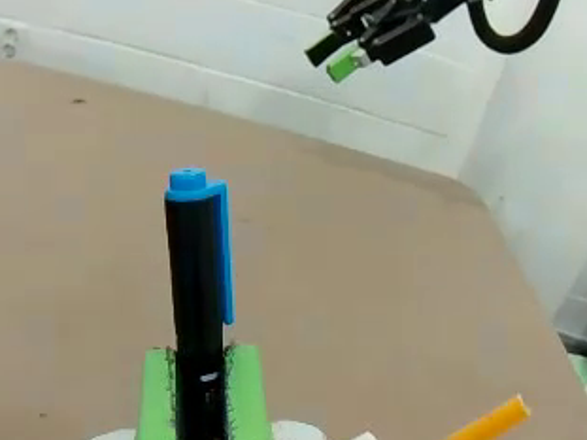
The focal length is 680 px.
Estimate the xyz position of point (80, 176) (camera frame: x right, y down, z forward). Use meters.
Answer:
(-0.167, -0.034, 0.520)

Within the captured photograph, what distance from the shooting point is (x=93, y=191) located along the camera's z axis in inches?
19.88

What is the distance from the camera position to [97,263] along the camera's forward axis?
434 millimetres

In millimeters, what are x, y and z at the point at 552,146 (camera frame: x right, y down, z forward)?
(698, -189, 1742)

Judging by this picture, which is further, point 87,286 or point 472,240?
point 472,240

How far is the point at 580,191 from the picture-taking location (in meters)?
1.806

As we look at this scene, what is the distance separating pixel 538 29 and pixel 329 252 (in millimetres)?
290

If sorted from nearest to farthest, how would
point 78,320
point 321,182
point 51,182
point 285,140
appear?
point 78,320 → point 51,182 → point 321,182 → point 285,140

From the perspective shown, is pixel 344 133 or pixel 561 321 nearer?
pixel 344 133

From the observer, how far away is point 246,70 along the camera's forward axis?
1640 millimetres

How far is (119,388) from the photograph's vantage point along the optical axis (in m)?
0.348

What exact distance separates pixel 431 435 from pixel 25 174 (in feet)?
1.137

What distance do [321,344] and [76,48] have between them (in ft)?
4.503

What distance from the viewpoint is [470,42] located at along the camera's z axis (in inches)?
63.68

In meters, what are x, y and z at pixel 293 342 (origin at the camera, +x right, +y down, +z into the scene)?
(0.001, 0.078, 0.433)

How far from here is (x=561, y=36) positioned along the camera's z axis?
1605mm

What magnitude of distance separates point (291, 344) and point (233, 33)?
128.5cm

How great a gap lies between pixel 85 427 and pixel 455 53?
1.494 m

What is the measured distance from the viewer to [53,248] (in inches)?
16.97

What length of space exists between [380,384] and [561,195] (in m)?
1.555

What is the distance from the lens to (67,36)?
1576mm

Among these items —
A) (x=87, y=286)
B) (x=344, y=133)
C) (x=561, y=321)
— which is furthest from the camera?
(x=561, y=321)

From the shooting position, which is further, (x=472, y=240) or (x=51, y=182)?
(x=472, y=240)
